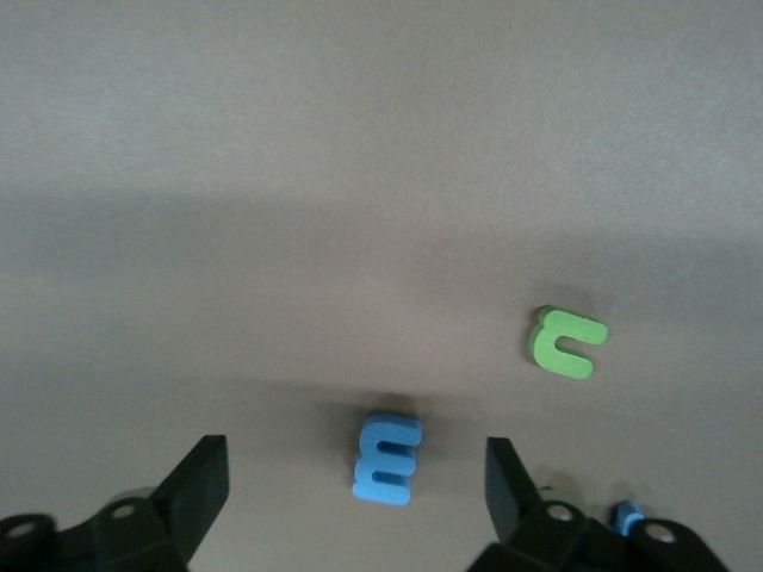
The blue letter near 386,455, left or right of the fingertips, and how much, in centimetres?
right: 1.1cm

Estimate the left/right move needed to align the gripper with the green letter near 547,346.
1) left: 7.0cm
2) right: 7.0cm
2

Gripper vs the green letter near 547,346 in the camera picture: move up or move down to point straight at it?
1) up
2) down
1

Would a 4cm advance of the TCP along its approach vector fall short of the blue letter near 386,455?
1) No
2) Yes
1

